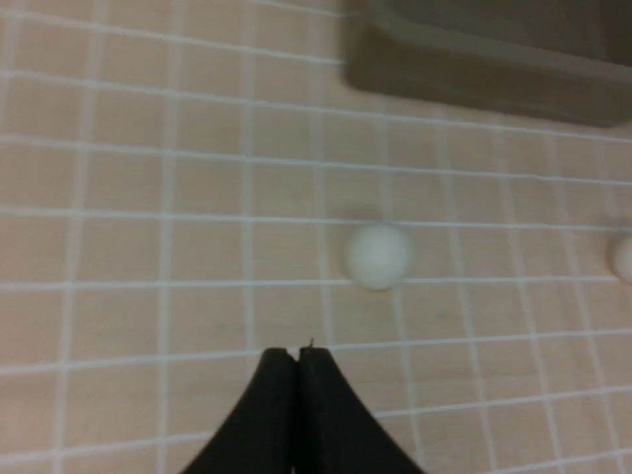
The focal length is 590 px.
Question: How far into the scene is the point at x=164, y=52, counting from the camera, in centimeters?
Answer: 37.3 centimetres.

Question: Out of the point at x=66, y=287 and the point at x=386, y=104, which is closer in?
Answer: The point at x=66, y=287.

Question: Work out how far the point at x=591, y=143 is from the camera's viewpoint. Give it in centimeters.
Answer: 48.7 centimetres.

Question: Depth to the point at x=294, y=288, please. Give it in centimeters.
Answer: 35.0 centimetres.

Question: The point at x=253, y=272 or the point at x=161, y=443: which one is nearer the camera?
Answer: The point at x=161, y=443.

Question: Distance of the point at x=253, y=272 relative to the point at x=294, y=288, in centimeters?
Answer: 2.7 centimetres.

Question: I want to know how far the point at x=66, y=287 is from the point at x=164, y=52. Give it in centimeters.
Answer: 16.3 centimetres.

